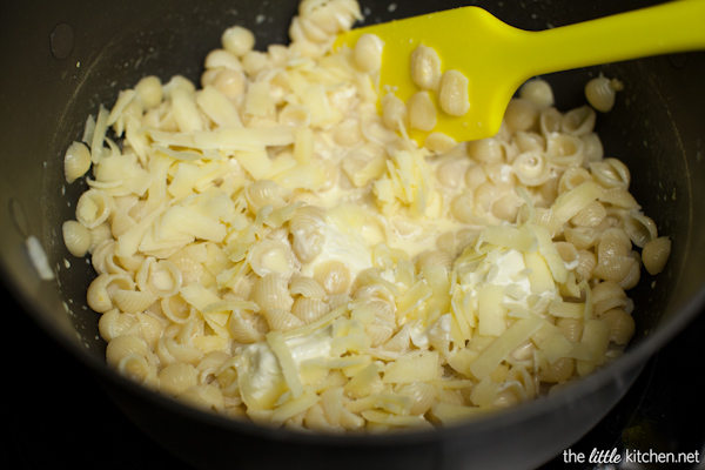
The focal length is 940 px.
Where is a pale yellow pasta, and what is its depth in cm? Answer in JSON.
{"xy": [454, 93], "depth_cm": 34.6}
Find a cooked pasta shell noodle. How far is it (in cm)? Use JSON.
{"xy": [307, 233], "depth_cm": 33.3}
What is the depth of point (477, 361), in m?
0.303
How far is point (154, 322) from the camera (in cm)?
32.5
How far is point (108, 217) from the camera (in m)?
0.342
